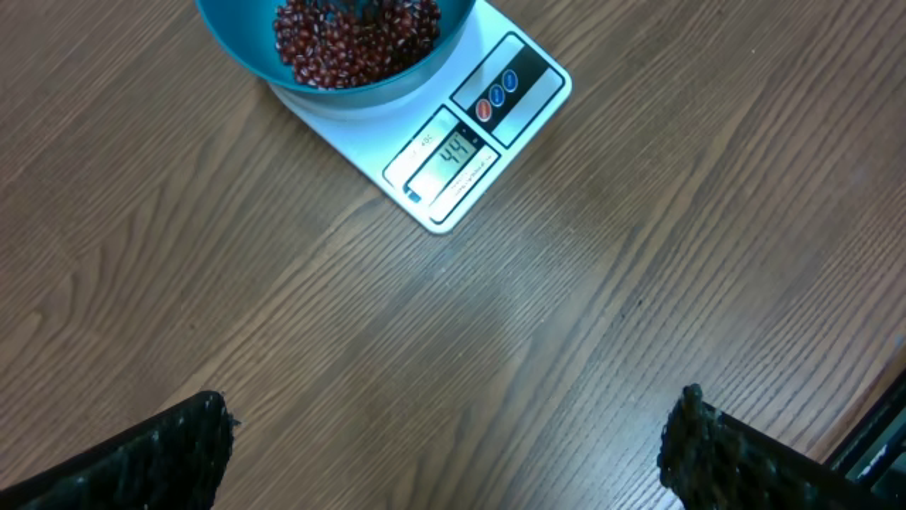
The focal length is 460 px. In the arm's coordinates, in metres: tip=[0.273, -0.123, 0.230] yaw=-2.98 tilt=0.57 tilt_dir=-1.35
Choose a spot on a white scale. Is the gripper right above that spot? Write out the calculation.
White scale: pixel (432, 142)
Spot straight below the gripper: (466, 342)
Offset right in the picture ~ -0.024 m
Offset up in the picture ~ 0.139 m
Picture right, in the arm's axes = (cos(yaw), sin(yaw)) = (cos(-2.98), sin(-2.98)) = (-0.987, -0.161)
Picture up, in the arm's axes = (-sin(yaw), cos(yaw)) = (0.161, -0.987)
Move = offset right * picture right + offset up * picture up = -0.024 * (-0.987, -0.161) + 0.139 * (0.161, -0.987) = (0.046, -0.133) m
Goal = tip + move = (0.273, -0.123) + (0.046, -0.133) = (0.319, -0.256) m
Distance to move = sqrt(0.046**2 + (-0.133)**2) = 0.141 m
Lined up (within 0.02 m)? 0.141 >= 0.02, so no
